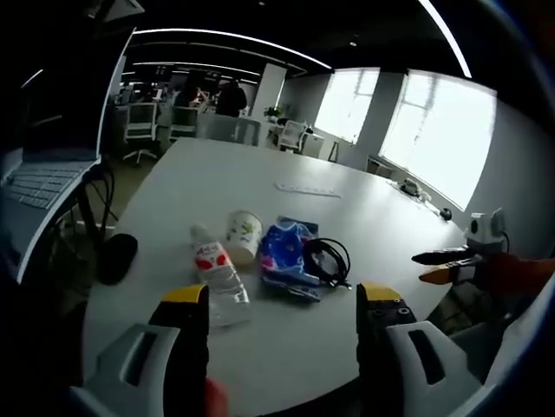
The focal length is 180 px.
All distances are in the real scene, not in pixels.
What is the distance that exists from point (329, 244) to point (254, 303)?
0.247 m

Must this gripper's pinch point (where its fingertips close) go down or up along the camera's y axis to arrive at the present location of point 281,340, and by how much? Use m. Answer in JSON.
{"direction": "down", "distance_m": 0.130}

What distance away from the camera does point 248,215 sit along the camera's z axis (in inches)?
12.80

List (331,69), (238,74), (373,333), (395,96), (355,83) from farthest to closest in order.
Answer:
(238,74) > (331,69) > (355,83) > (395,96) > (373,333)

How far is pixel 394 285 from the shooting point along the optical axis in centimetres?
34.4

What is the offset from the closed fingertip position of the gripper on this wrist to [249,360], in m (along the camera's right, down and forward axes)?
(-0.039, 0.137, 0.040)

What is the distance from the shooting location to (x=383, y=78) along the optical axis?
8.203ft

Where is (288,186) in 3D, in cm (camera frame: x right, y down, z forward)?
(2.0, -7.6, 67.1)

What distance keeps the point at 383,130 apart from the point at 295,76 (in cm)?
446.1

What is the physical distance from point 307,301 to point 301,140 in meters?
3.570

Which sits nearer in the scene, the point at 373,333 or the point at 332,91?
the point at 373,333

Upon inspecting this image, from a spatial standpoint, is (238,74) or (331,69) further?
(238,74)

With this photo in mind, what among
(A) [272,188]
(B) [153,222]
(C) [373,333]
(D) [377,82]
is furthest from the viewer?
(D) [377,82]

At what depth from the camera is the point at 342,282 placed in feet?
1.015

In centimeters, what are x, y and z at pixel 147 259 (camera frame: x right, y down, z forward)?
(-22.6, 8.7, 23.7)

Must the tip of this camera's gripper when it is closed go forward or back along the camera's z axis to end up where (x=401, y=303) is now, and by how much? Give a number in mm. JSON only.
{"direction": "back", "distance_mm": 52}

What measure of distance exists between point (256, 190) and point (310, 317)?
0.414m

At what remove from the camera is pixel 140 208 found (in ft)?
1.073

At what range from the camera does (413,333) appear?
0.046m

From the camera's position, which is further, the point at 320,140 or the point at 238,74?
the point at 238,74

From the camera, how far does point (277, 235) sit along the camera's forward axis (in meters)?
0.367

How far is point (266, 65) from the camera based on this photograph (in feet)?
15.022

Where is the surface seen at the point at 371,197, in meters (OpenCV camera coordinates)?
(0.468, -0.050, 0.889)

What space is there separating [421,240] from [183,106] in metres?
2.678

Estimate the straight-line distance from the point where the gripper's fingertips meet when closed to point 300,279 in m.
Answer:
0.170

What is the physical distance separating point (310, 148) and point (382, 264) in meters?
3.479

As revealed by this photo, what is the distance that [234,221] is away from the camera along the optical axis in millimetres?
305
